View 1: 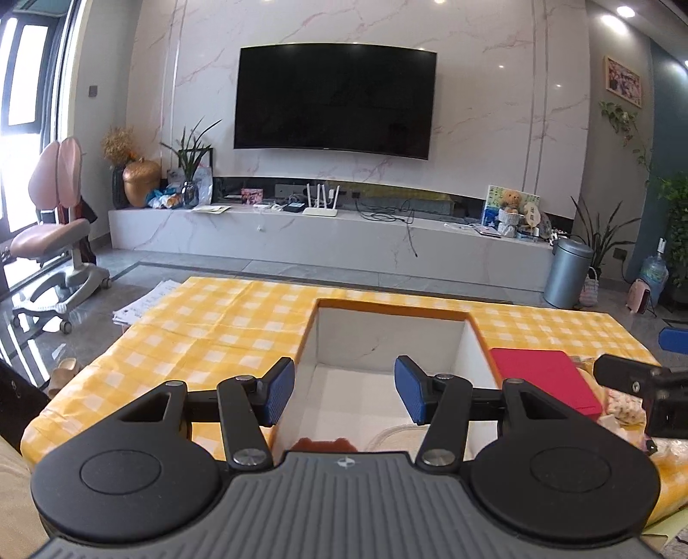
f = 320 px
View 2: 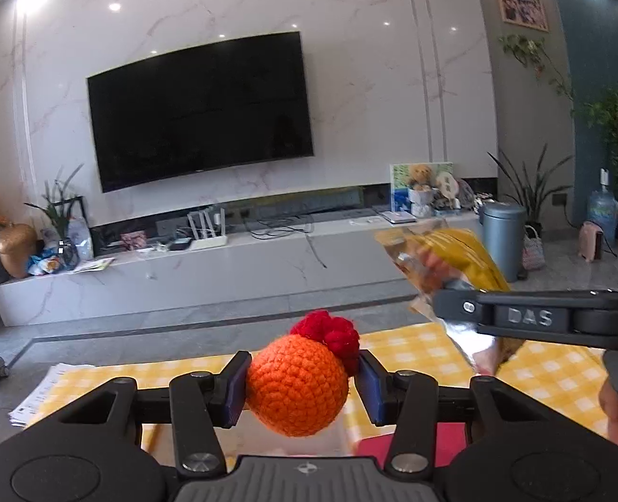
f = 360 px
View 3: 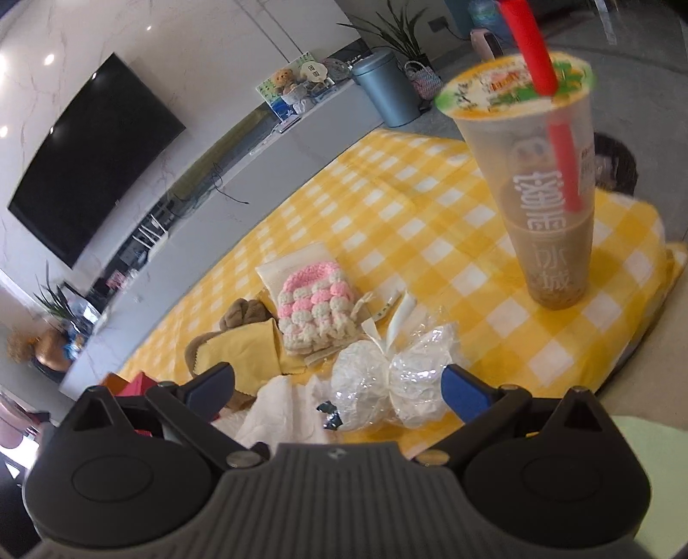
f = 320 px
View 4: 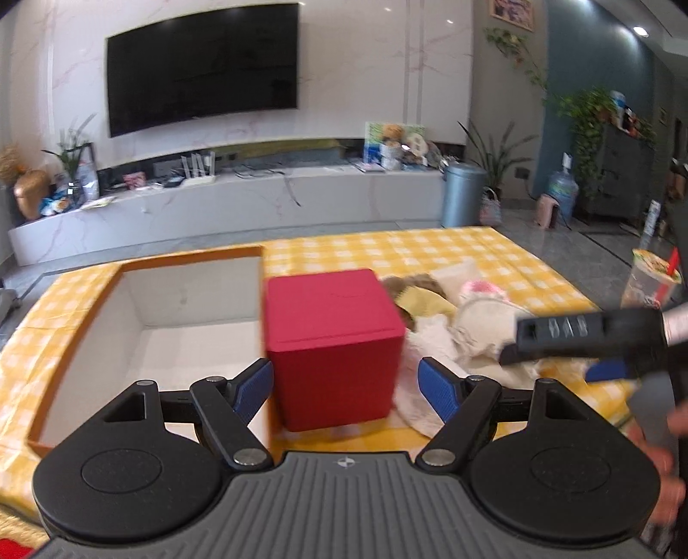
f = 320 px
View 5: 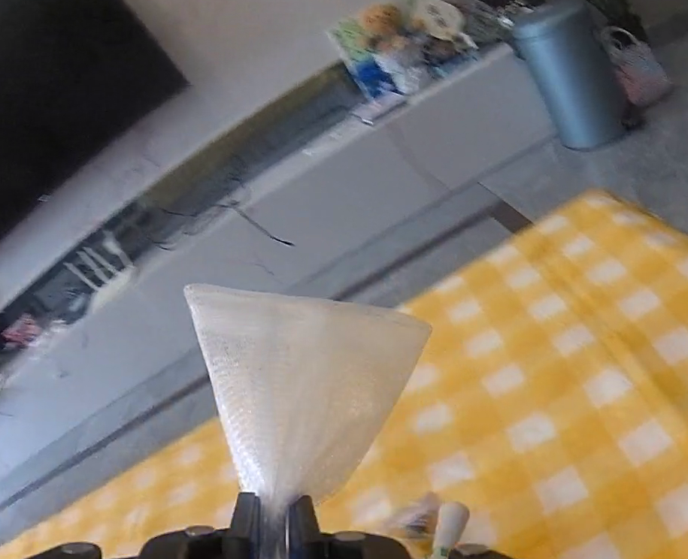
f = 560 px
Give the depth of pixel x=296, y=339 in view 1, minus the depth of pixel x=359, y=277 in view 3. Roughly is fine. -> 16 centimetres
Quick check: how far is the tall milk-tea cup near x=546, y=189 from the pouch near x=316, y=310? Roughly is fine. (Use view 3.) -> approximately 21 centimetres
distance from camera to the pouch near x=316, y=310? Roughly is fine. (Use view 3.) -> approximately 29 centimetres
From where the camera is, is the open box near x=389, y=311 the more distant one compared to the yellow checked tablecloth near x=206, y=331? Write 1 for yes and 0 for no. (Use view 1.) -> 0
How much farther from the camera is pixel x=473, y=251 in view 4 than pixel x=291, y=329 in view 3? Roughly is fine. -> 36 centimetres
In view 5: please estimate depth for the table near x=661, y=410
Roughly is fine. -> approximately 29 centimetres
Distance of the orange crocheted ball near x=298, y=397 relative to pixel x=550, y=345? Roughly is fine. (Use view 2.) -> approximately 59 centimetres
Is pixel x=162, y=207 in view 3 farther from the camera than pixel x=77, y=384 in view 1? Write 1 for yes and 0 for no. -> 1
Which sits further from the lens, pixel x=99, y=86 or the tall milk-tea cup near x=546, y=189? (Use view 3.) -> pixel x=99, y=86
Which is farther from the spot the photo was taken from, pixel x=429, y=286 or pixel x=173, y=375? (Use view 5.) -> pixel x=173, y=375
